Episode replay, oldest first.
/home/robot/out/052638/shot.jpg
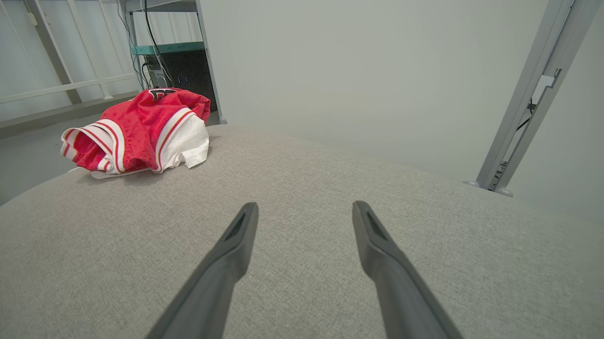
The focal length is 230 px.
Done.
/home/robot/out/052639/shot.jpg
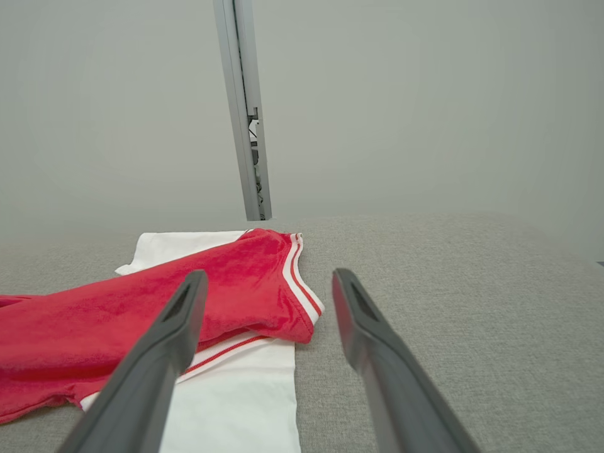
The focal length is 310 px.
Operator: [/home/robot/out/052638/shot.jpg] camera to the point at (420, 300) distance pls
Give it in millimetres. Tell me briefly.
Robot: It's about 62 mm away.
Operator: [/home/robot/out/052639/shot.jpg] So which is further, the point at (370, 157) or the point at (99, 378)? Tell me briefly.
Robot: That would be the point at (370, 157).
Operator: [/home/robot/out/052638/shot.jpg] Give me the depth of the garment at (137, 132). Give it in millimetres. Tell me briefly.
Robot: Estimated at 316 mm.
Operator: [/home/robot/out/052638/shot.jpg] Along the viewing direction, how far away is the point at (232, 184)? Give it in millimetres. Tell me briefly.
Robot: Roughly 310 mm from the viewpoint.
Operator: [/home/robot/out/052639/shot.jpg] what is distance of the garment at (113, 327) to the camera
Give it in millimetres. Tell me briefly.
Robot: Looks like 232 mm.
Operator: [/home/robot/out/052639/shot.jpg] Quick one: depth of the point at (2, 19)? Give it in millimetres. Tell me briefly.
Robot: Roughly 449 mm.
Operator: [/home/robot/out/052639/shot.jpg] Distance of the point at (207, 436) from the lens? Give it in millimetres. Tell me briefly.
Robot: Close to 179 mm.
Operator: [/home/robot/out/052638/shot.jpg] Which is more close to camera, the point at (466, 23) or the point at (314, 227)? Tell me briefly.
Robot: It looks like the point at (314, 227) is nearer.
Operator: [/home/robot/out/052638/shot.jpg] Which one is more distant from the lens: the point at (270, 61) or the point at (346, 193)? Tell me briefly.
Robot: The point at (270, 61) is the more distant one.
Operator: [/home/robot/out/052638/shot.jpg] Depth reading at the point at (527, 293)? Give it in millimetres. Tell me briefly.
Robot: 170 mm.
